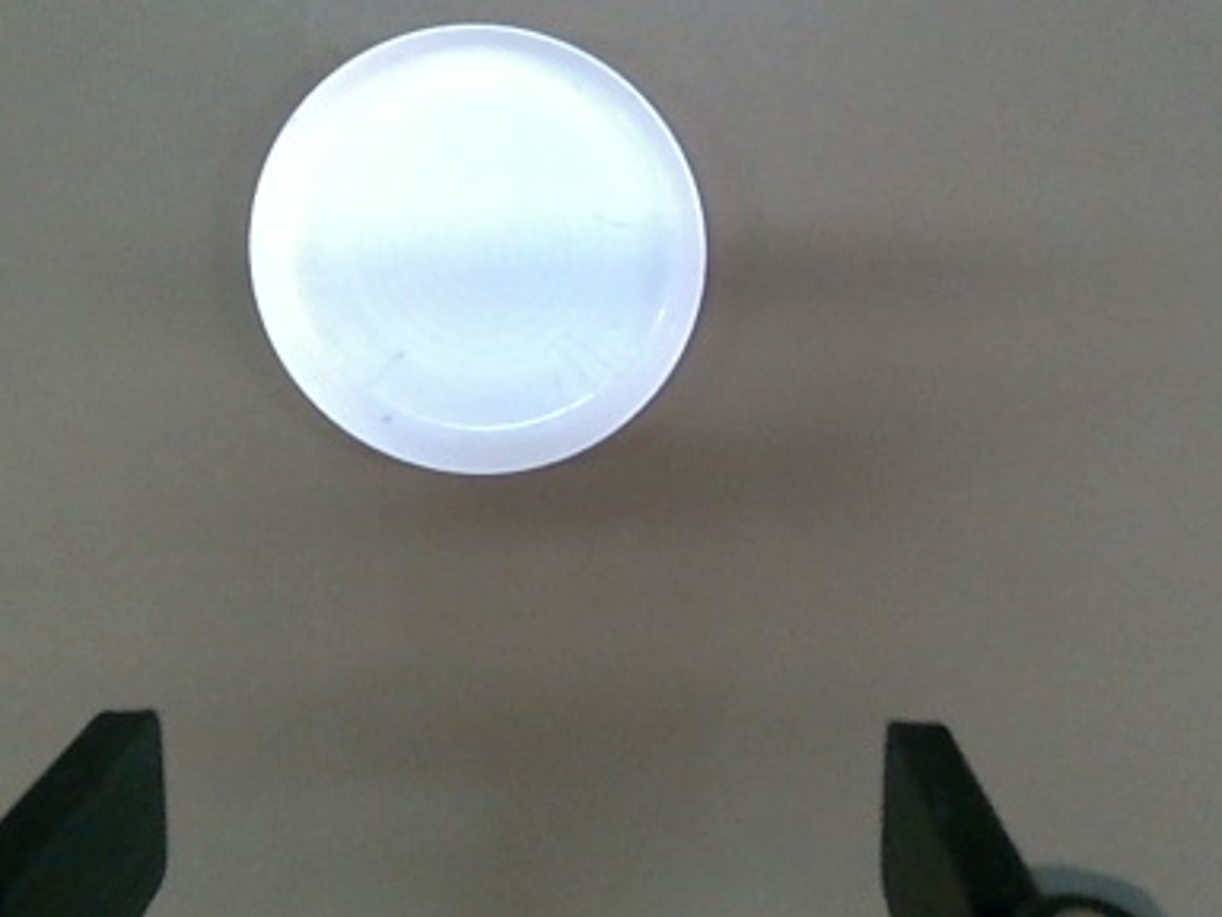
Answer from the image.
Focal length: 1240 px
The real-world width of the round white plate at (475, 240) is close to 0.184m.
